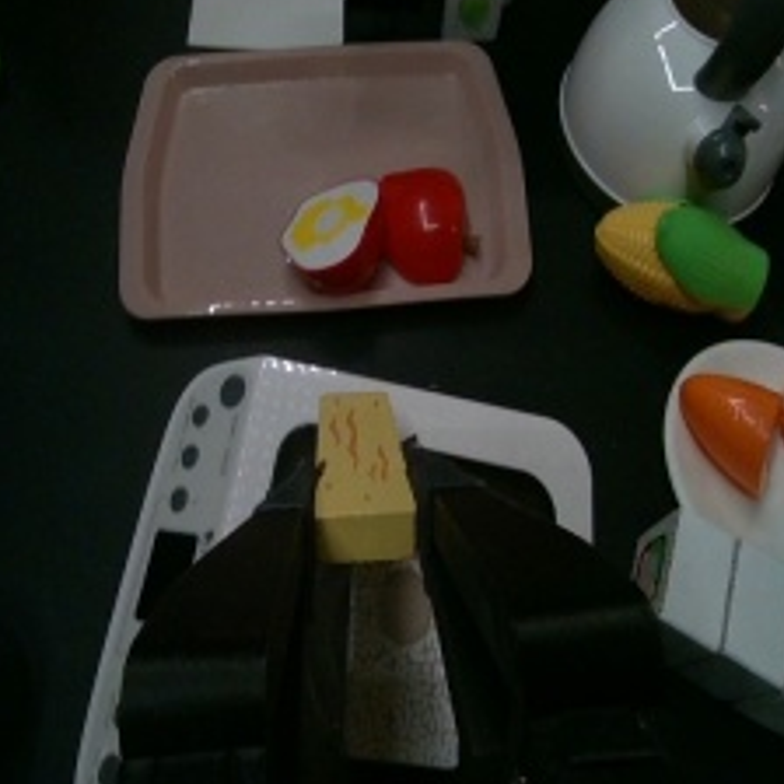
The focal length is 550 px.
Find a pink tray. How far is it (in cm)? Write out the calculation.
Location: (236, 155)
Endpoints: (124, 191), (519, 166)
Size in pixels = sqrt((519 - 124)^2 + (191 - 166)^2) = 396 px
Physical size: about 22.7 cm
Depth = focal length * physical size / size in pixels = 550 * 22.7 / 396 = 31.5 cm
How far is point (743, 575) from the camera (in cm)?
20.6
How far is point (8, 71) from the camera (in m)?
0.358
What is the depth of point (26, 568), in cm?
24.5
